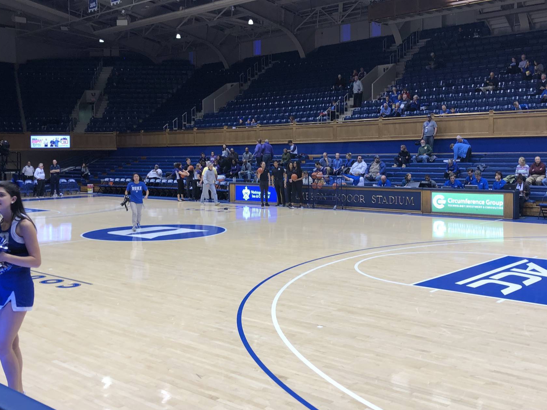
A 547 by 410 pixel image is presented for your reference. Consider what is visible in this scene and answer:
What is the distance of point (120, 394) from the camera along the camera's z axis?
14.2 feet

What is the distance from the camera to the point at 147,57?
41407mm

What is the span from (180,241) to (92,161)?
25093mm

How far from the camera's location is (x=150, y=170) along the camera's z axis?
3095 cm

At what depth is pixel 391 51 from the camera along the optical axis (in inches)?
1158

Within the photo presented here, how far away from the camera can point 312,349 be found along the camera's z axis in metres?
5.26

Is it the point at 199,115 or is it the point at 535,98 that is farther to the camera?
the point at 199,115

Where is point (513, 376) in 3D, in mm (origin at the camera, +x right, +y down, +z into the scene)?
(1910, 1365, 4536)

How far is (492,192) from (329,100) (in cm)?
1247

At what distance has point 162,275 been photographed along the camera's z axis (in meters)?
8.76

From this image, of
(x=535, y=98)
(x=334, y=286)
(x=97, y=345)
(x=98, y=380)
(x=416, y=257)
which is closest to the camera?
(x=98, y=380)

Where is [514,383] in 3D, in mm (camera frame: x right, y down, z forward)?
(1854, 1373, 4393)

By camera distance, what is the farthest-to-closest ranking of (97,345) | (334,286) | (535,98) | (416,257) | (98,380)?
(535,98) → (416,257) → (334,286) → (97,345) → (98,380)

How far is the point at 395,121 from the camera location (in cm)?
2280

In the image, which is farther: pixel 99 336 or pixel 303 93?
pixel 303 93

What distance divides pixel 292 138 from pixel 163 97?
49.1ft

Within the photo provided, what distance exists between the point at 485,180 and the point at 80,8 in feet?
85.9

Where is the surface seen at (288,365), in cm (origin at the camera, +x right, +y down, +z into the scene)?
(13, 135, 485)

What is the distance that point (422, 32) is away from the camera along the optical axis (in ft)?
95.7

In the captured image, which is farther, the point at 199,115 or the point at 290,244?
the point at 199,115

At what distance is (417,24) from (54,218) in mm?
21461

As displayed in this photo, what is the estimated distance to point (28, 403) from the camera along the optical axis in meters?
2.80

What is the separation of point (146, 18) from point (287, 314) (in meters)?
29.5
